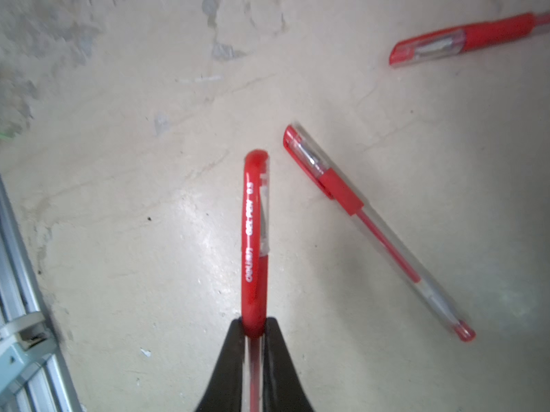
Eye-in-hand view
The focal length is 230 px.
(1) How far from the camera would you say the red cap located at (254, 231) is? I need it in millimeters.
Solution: 79 millimeters
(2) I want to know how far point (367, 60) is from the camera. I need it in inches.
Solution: 6 inches
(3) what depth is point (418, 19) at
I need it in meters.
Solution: 0.15 meters
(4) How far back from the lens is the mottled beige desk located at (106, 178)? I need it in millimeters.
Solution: 185 millimeters
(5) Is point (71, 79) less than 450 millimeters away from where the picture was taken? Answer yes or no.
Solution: Yes
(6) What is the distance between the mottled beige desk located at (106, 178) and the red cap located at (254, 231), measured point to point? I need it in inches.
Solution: 7 inches
